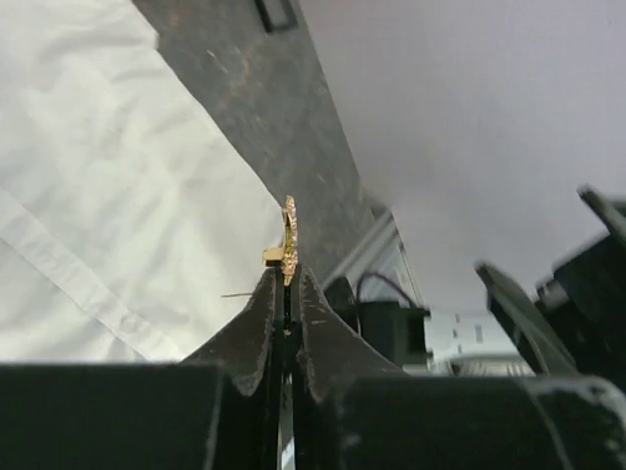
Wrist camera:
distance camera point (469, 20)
26.5 in

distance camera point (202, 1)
21.6 in

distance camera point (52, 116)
15.1 in

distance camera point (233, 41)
23.0 in

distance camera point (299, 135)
26.7 in

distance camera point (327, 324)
3.9 in

